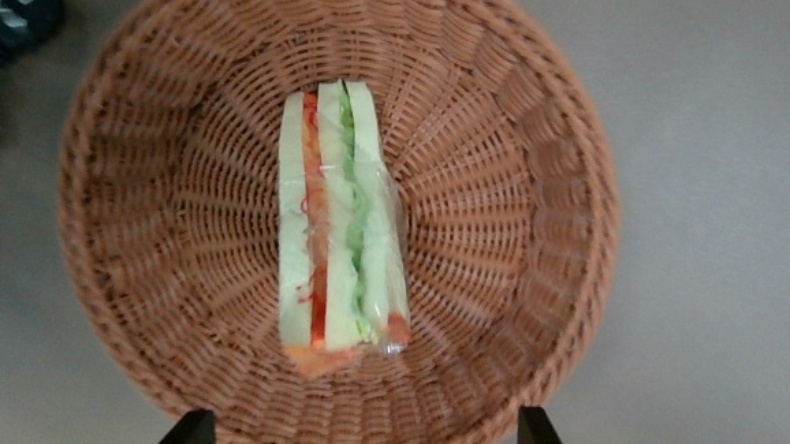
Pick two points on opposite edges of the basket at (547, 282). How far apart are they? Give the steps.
Physical size ≈ 28.2 cm
Opposite edges: (149, 396), (527, 18)
Apparent size = √((527 - 149)² + (396 - 18)²) = 535 px
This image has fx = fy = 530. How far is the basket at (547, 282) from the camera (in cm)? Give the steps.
Distance = focal length × physical size / apparent size = 530 × 28.2 / 535 = 27.9 cm
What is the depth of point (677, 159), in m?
0.315
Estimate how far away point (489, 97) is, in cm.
30.4
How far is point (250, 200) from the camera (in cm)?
31.4
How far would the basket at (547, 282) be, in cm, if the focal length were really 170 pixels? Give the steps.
Distance = focal length × physical size / apparent size = 170 × 28.2 / 535 = 9.0 cm
